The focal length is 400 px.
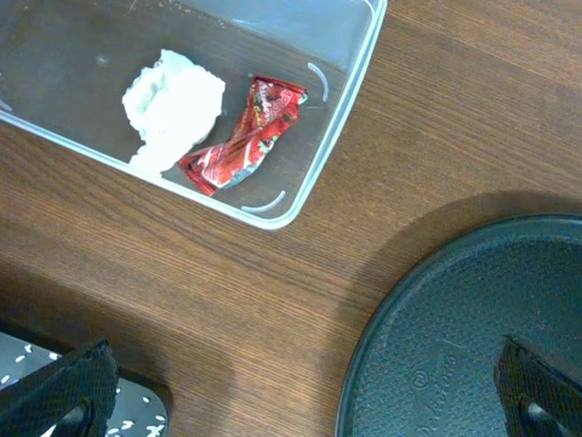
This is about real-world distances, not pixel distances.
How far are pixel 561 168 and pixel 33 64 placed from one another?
47.6 cm

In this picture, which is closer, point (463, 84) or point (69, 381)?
point (69, 381)

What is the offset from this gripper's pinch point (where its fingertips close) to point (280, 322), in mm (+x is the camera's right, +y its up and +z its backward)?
(-11, -49, -220)

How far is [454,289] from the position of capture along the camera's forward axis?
0.31 metres

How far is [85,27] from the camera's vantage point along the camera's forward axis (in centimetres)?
35.7

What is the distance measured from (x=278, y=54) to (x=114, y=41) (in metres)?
0.14

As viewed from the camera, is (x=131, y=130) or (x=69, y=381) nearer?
(x=69, y=381)

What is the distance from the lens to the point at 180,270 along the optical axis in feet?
1.05

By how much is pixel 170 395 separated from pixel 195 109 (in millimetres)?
222

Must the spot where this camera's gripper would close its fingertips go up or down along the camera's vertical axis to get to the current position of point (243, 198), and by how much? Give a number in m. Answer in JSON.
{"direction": "up", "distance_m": 0.051}

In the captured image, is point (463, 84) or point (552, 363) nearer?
point (552, 363)

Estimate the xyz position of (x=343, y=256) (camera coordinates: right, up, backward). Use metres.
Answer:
(0.044, -0.032, -0.324)

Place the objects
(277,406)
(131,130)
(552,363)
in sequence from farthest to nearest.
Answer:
(131,130)
(277,406)
(552,363)

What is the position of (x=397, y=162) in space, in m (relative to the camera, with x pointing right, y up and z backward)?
(0.093, 0.049, -0.339)

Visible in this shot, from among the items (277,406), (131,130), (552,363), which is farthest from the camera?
(131,130)

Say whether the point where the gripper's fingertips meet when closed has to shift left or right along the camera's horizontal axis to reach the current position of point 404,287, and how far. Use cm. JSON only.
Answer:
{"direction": "right", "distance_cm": 8.8}

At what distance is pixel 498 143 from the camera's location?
34.3 cm

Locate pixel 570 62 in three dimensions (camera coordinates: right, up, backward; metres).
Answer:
(0.265, 0.148, -0.358)

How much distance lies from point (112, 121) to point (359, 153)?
0.21 m

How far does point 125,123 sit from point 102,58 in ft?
0.21

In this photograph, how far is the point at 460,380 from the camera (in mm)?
303

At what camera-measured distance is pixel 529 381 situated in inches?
3.11

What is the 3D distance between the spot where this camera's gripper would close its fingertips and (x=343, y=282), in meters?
0.23

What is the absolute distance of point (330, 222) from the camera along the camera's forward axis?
329mm

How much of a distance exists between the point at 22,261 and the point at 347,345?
0.880 ft

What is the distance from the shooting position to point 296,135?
341mm

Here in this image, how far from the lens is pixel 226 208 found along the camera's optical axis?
0.33 metres
